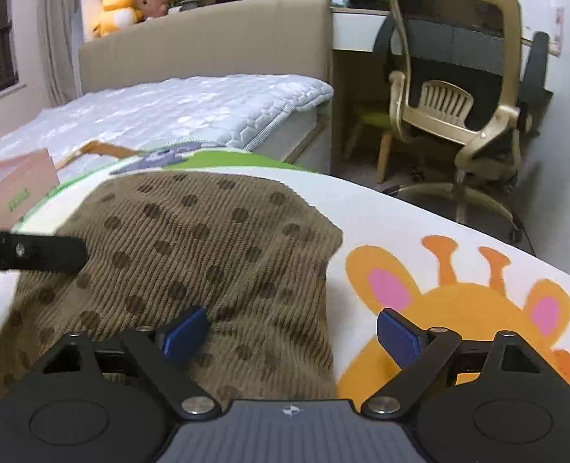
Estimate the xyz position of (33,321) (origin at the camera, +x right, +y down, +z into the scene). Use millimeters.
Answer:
(-127, 44, 117)

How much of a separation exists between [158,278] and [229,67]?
121.6 cm

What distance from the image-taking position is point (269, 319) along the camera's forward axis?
0.131 meters

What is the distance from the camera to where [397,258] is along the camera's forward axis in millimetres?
213

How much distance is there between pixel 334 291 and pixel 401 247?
65 mm

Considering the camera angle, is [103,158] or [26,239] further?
[103,158]

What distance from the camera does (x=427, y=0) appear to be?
683 mm

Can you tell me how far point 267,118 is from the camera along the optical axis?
651 millimetres

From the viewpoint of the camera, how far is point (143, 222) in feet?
0.495

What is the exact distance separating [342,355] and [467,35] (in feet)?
3.791

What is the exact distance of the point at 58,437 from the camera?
0.037 metres

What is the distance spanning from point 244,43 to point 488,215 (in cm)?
119.4

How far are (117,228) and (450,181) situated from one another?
126.6cm

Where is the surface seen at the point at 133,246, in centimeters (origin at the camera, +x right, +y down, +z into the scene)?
(-7.4, 0.7, 14.2)

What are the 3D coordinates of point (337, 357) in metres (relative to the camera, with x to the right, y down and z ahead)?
(0.028, 0.069, 0.161)

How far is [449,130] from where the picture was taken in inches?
31.50

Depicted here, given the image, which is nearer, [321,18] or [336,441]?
[336,441]

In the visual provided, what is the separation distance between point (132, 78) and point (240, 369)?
1611 mm

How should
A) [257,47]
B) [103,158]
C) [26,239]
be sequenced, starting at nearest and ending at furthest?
[26,239] → [103,158] → [257,47]

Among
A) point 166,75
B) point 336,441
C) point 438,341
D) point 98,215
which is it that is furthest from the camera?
point 166,75

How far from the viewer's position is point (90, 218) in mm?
149

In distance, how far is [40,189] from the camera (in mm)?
367

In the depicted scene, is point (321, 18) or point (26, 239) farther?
point (321, 18)
